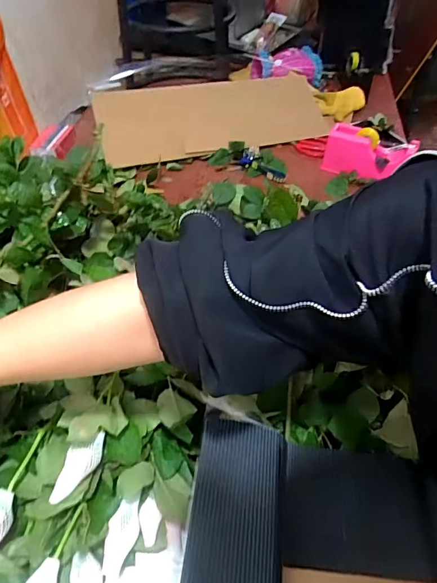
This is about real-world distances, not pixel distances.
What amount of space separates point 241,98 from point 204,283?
1107mm

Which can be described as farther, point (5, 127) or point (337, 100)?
point (337, 100)

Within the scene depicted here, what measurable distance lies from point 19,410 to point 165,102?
93.3cm

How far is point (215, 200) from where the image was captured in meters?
0.831

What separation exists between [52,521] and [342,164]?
0.918 meters

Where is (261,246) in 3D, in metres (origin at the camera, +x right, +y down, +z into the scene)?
(0.030, -0.032, 0.294)

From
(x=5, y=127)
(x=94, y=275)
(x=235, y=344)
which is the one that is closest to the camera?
(x=235, y=344)

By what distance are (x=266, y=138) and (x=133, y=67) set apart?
18.71 inches

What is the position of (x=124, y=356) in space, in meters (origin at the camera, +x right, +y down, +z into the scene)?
(-0.077, 0.053, 0.339)

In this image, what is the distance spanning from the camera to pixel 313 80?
1331 millimetres

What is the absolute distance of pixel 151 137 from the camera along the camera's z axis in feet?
4.089

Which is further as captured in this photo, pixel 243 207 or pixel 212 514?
pixel 243 207

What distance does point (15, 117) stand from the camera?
1006 mm

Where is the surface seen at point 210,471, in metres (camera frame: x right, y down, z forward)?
(-0.007, 0.157, 0.362)

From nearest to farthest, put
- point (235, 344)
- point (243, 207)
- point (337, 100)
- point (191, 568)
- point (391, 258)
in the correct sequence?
1. point (391, 258)
2. point (235, 344)
3. point (191, 568)
4. point (243, 207)
5. point (337, 100)

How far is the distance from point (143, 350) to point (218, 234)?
0.373 ft

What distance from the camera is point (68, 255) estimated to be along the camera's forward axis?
67.3 cm

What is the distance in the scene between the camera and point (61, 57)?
1.406m

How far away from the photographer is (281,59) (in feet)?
4.255

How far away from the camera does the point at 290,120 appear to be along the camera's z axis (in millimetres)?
1332

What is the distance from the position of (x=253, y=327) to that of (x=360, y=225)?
0.322 ft

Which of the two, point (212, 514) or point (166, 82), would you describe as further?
point (166, 82)

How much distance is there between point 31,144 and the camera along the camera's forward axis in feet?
3.525
